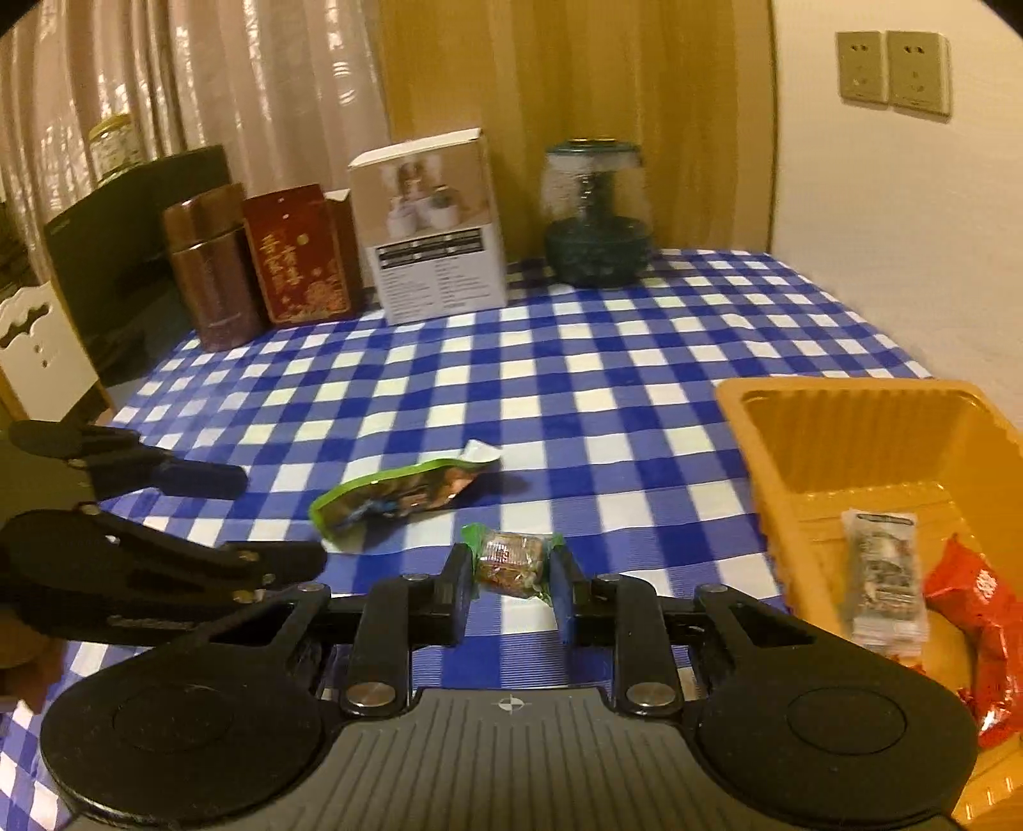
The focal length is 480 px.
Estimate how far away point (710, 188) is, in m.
0.535
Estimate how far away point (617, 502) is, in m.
0.263
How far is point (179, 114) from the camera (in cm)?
94.7
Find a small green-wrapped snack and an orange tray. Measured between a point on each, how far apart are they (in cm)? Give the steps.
Small green-wrapped snack: at (509, 564), depth ~ 14.0 cm
Orange tray: at (825, 445), depth ~ 23.0 cm
Gap in the image plane ~ 18.4 cm
Depth gap = 23.0 - 14.0 = 9.0 cm
Distance = sqrt(gap in the image plane**2 + depth gap**2) = sqrt(18.4**2 + 9.0**2) = 20.5 cm
